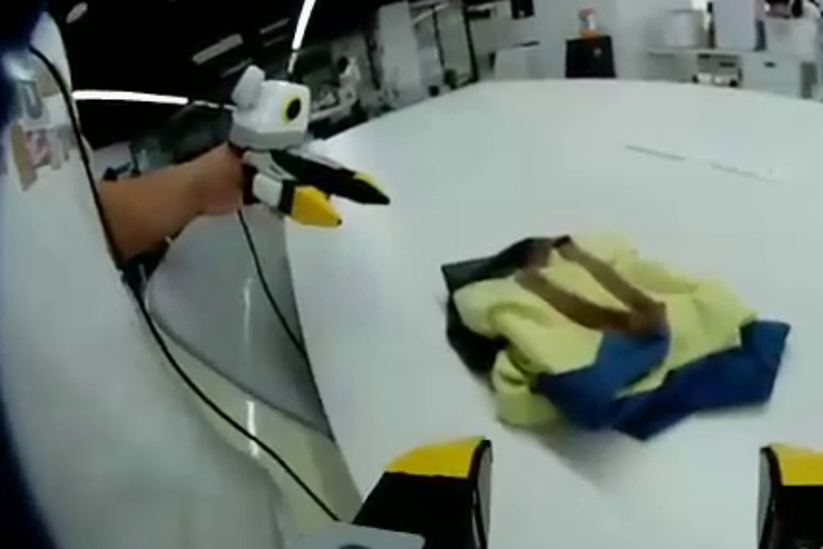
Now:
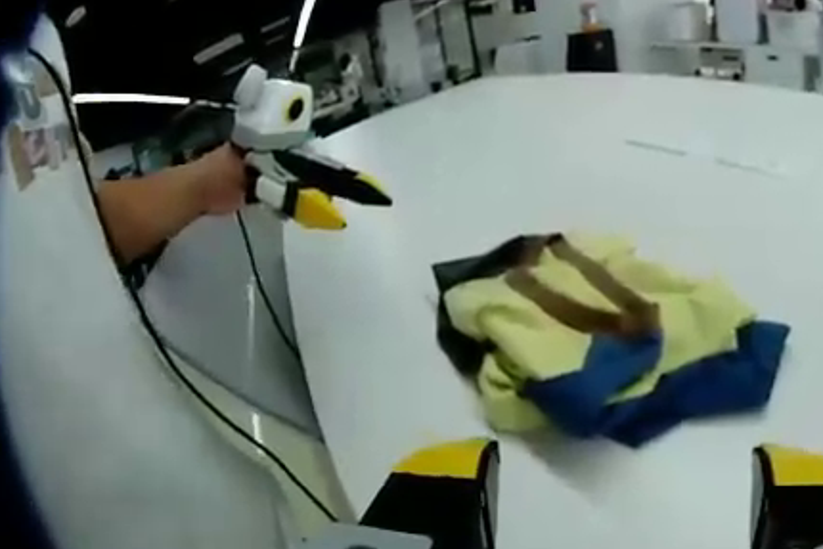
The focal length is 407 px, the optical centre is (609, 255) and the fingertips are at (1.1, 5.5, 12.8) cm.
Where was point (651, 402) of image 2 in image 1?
[659, 396]
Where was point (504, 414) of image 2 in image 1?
[516, 409]
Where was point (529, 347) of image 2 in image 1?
[541, 343]
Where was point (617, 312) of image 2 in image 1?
[626, 311]
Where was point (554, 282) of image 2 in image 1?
[564, 282]
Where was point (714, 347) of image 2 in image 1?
[719, 344]
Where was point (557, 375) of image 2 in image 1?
[570, 370]
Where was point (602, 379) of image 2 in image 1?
[612, 373]
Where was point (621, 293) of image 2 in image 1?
[629, 293]
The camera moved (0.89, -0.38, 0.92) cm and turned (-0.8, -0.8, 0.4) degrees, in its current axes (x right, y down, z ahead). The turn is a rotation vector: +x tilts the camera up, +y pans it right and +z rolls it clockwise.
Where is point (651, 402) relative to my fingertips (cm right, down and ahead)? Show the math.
Match in image 1: (659, 396)
Lens distortion: small
Without the rotation = (659, 396) rotated by (0.8, 0.8, -0.4) degrees = (665, 390)
Shift in x = 665 - 651 = 14 px
Pixels from centre = 665 - 609 = 56 px
Depth = (focal length * move right - pixels from centre * move ahead) / shift = (407 * 0.89 - 56 * 0.92) / 14 = (362.23 - 51.52) / 14 = 310.71 / 14 = 22.2 cm
Right of the camera ~ 2.4 cm
Down from the camera ~ 8.4 cm
From the fingertips = (right, down, depth) - fingertips = (2.4, 8.4, 22.2) - (1.1, 5.5, 12.8) = (1.3, 2.9, 9.4) cm
Between the fingers? no
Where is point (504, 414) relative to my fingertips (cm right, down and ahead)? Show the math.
Match in image 1: (516, 409)
Lens distortion: too large to triangulate
Depth ~ 23.2 cm
Right of the camera ~ -6.5 cm
Down from the camera ~ 9.8 cm
From the fingertips = (right, down, depth) - fingertips = (-6.5, 9.8, 23.2) - (1.1, 5.5, 12.8) = (-7.6, 4.3, 10.4) cm
Between the fingers? no
